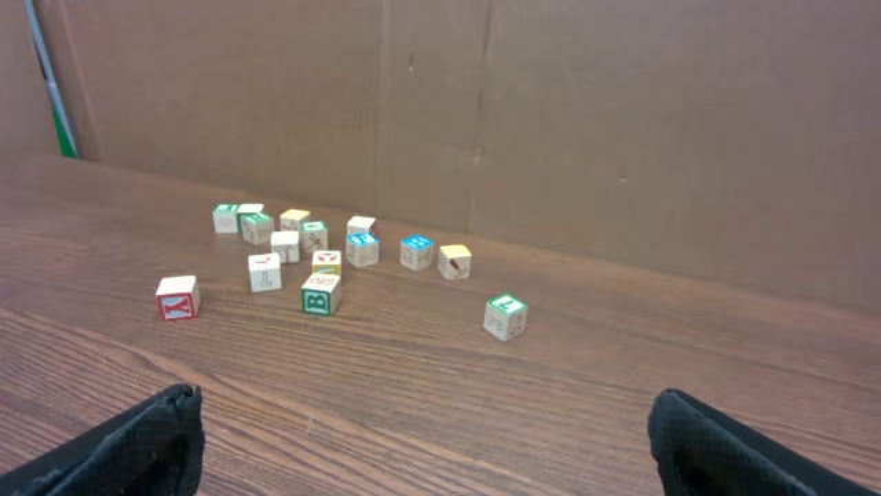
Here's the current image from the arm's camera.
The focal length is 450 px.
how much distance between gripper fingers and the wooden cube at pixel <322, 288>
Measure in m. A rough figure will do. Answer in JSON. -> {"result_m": 0.36}
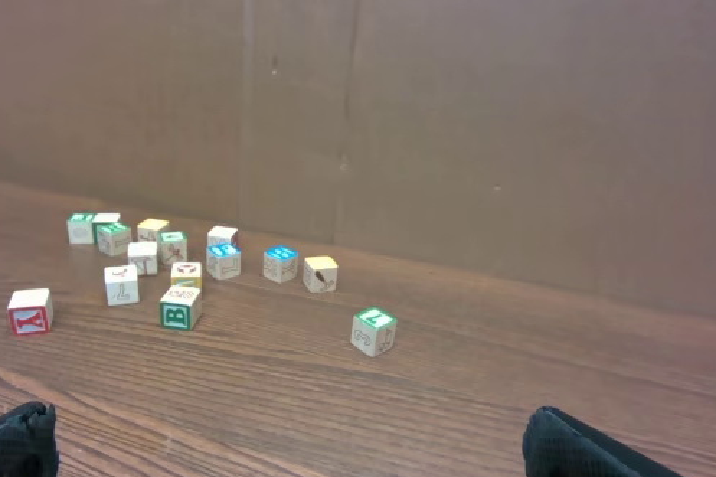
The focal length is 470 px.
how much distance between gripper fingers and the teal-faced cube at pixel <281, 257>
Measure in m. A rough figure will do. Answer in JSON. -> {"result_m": 0.44}
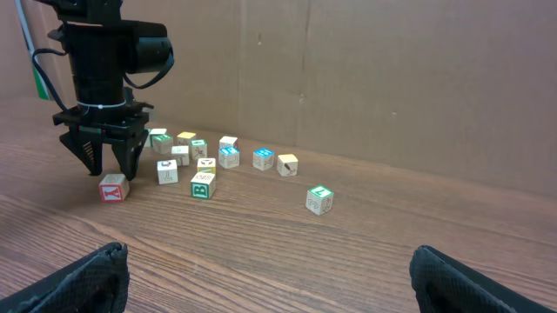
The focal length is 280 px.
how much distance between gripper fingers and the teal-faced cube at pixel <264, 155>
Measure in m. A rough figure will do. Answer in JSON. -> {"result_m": 0.44}
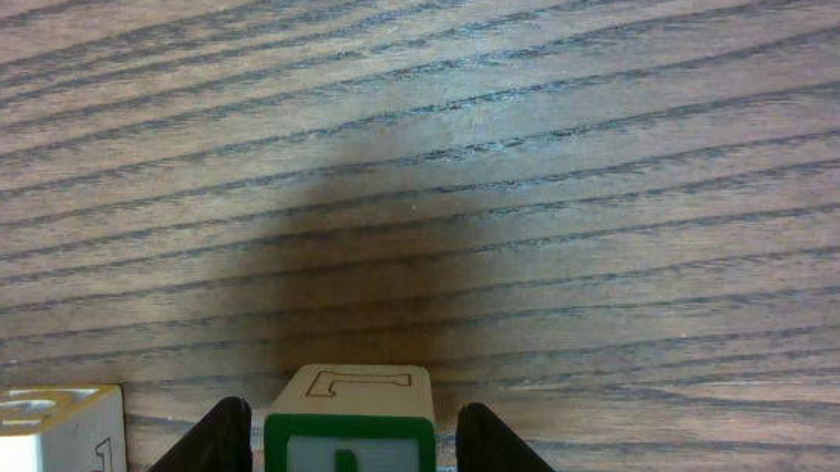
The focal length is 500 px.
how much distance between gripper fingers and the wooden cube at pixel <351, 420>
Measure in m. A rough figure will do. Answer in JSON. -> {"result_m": 0.02}
